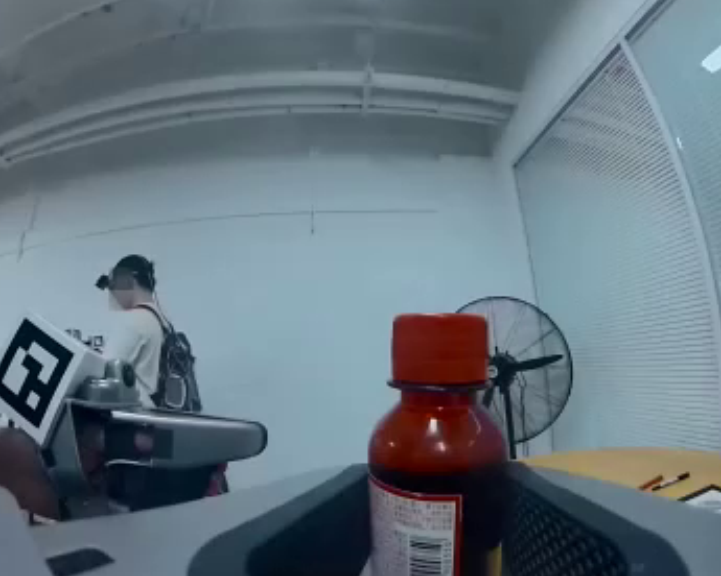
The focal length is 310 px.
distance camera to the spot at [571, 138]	4 ft
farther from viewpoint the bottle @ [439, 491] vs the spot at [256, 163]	the spot at [256, 163]
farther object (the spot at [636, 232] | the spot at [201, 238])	the spot at [201, 238]
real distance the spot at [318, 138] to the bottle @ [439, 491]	8 ft
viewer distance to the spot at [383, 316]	6 ft
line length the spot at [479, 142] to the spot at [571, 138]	3 ft
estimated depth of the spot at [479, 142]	7 ft
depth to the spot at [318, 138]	7 ft
